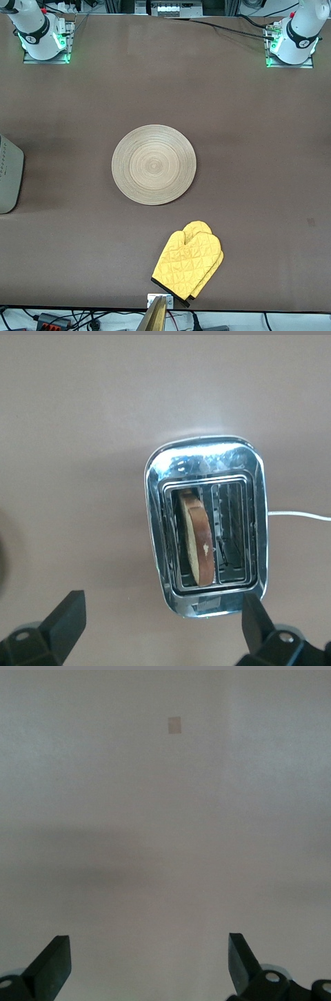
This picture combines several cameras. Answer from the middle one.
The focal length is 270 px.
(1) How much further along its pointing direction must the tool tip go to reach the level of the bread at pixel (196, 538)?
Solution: 13.8 cm.
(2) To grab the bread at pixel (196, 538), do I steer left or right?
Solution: Right.
